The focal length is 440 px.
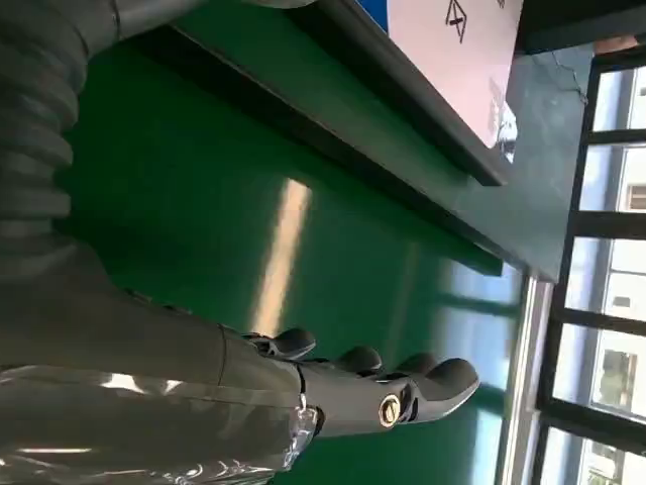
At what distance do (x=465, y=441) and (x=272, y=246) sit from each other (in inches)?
19.70

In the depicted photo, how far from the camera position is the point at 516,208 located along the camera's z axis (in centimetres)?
56.3

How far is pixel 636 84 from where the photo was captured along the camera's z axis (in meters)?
2.533

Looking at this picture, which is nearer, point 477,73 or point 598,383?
point 477,73

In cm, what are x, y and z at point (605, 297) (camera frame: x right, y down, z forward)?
(158.0, 30.8, 229.7)

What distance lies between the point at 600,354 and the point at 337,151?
2484mm

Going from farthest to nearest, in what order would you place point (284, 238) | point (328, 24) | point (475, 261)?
point (475, 261) > point (284, 238) > point (328, 24)

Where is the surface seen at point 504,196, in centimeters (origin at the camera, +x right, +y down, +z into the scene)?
(22.9, -5.8, 53.3)

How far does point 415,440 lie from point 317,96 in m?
0.447

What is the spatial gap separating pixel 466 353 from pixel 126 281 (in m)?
0.503

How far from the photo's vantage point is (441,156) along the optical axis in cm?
42.5

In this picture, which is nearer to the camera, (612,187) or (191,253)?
(191,253)

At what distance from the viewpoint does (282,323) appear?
373 mm

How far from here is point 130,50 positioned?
269 mm

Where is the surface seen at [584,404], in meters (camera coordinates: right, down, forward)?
(1.390, 0.861, 2.180)

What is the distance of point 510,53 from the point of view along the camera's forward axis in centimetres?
44.3

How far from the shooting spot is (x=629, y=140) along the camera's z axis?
2.429 meters

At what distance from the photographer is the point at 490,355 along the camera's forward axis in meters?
0.691

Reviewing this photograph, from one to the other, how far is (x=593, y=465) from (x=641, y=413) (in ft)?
1.213

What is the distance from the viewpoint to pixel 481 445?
2.312ft

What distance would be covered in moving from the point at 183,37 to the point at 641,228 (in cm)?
270.5

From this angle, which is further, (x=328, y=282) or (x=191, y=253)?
(x=328, y=282)

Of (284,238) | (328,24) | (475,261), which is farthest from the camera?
(475,261)
